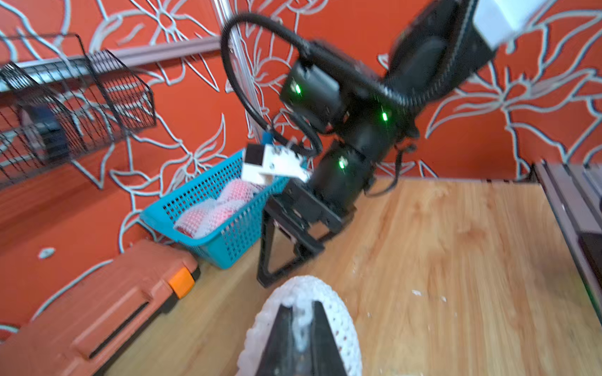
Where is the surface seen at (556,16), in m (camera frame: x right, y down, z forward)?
(0.442, -0.278, 0.393)

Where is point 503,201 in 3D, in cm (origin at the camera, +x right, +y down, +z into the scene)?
(37.5, 2.3, 43.8)

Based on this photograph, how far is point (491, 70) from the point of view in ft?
1.54

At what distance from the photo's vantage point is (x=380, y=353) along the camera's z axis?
11.45 inches

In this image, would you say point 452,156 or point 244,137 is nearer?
point 452,156

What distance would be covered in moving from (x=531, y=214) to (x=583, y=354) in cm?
22.0

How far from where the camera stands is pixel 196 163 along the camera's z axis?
656mm

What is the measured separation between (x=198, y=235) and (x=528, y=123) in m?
0.71

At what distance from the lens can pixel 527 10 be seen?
15.0 centimetres

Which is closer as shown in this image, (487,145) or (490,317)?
(490,317)

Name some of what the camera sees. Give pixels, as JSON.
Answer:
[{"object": "foam net", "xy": [341, 326]}]

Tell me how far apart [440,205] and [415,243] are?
0.12 meters

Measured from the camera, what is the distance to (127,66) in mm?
478

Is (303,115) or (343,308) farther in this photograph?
(303,115)

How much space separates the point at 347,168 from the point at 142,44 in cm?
57.0

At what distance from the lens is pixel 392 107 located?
0.644 ft

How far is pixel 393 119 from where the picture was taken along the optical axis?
0.689 ft

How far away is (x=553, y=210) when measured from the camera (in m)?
0.40
